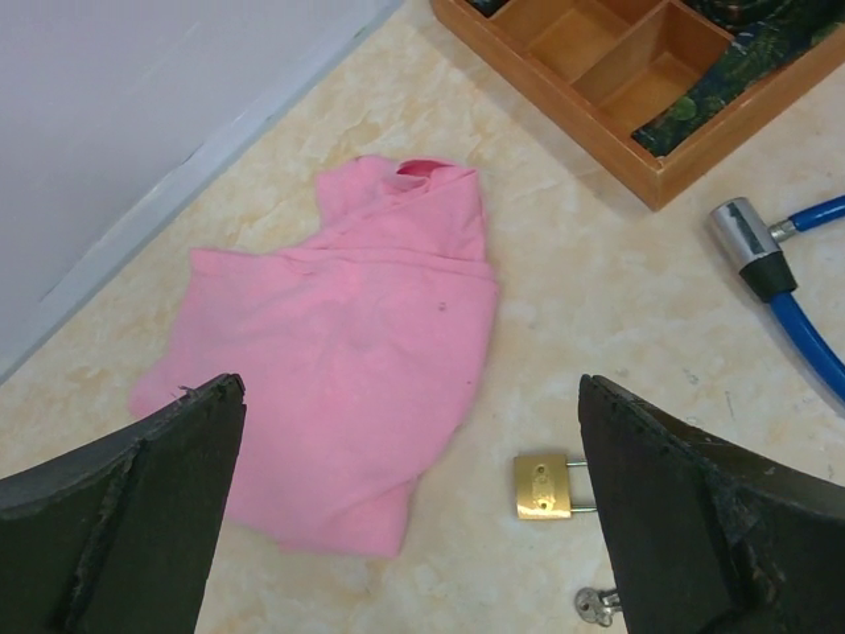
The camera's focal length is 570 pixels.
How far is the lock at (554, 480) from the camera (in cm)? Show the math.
Real size ≈ 3.5 cm
Endpoints: (552, 454), (557, 517)
Apparent size = √((557 - 552)² + (517 - 454)²) = 63 px
Depth = focal length · real size / apparent size = 570 · 3.5 / 63 = 31.7 cm
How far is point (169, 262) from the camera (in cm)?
51.5
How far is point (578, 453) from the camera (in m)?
0.342
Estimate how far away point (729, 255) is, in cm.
33.3
